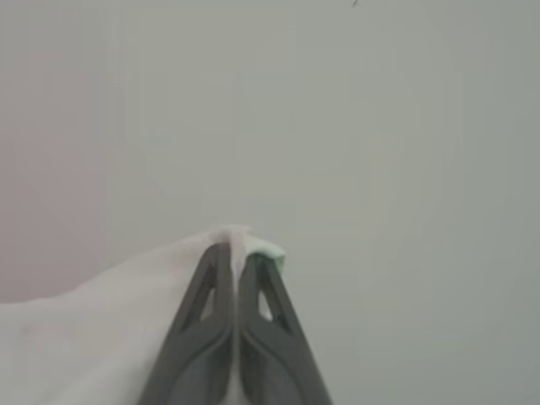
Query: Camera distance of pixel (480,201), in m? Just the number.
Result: 0.254
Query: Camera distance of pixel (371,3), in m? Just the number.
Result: 0.265
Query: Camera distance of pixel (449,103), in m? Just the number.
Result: 0.256
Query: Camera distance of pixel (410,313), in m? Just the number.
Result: 0.259
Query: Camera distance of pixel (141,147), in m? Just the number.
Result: 0.235
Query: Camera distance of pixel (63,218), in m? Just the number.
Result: 0.240
